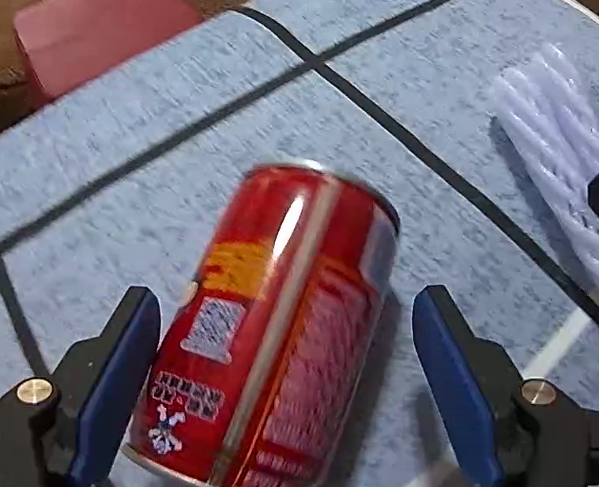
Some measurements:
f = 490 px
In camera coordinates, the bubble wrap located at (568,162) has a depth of 6.4 inches.
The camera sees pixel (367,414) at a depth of 5.6 inches.
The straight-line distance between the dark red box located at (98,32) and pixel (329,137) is 5.6 inches.
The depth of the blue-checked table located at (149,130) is 7.6 inches.
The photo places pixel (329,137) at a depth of 7.5 inches.
